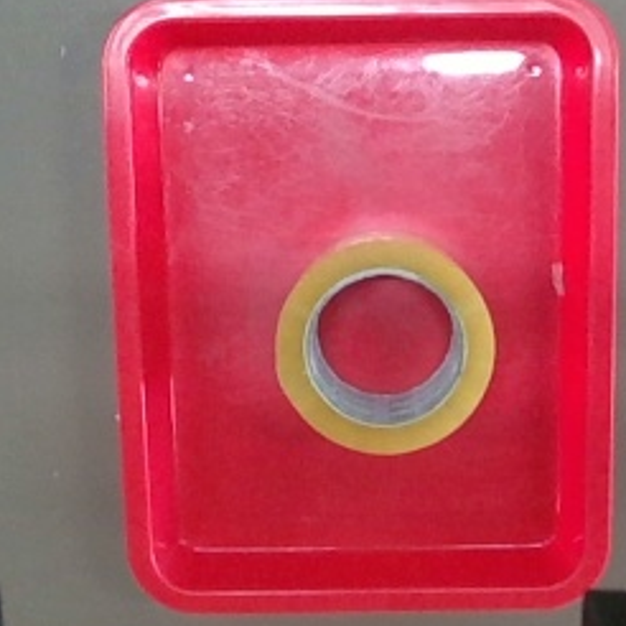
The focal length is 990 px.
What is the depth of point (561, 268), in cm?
54.7
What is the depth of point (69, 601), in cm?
57.6
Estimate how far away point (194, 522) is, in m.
0.568
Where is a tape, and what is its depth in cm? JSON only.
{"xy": [380, 423], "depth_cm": 51.3}
